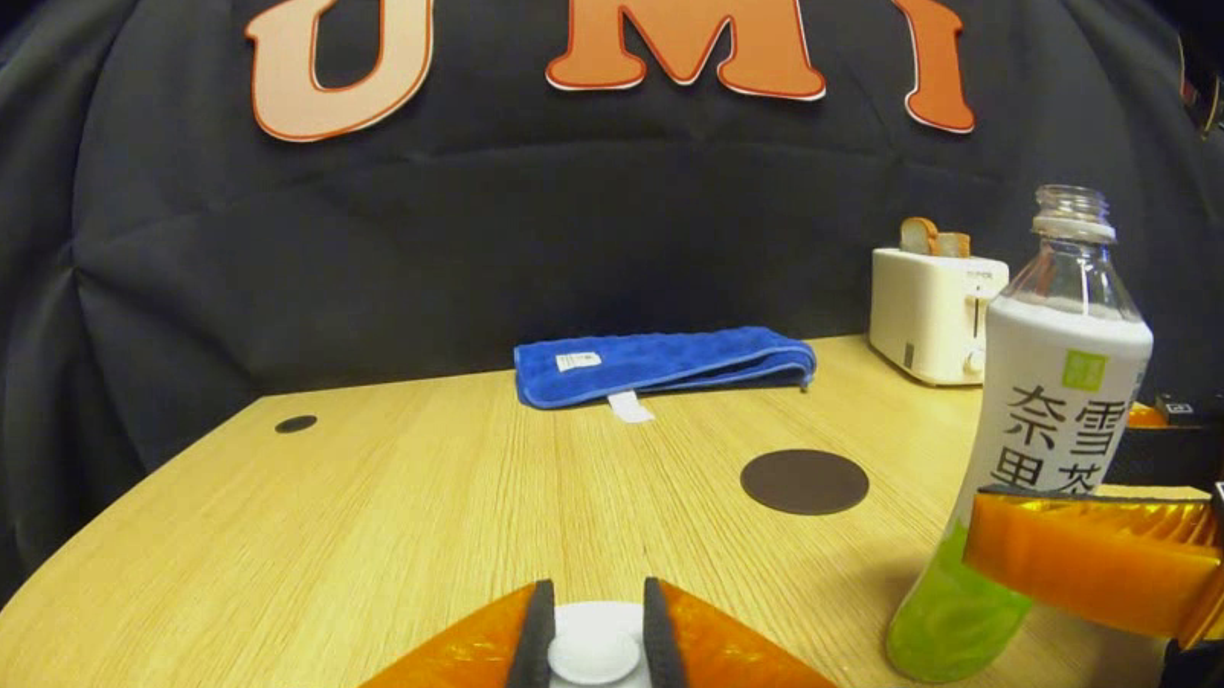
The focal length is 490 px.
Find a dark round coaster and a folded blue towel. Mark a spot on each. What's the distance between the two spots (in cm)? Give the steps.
Dark round coaster: pixel (803, 482), depth ≈ 32.2 cm
Folded blue towel: pixel (660, 363), depth ≈ 55.2 cm
Difference in the image plane ≈ 13.1 cm
Depth difference = 55.2 - 32.2 = 23.0 cm
Distance = √(difference in the image plane² + depth difference²) = √(13.1² + 23.0²) = 26.5 cm
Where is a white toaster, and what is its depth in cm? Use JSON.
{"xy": [936, 311], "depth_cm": 42.4}
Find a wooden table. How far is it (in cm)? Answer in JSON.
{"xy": [348, 542], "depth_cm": 29.3}
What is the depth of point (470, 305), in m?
0.609
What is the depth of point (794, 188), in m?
0.537
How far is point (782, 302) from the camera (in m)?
0.622
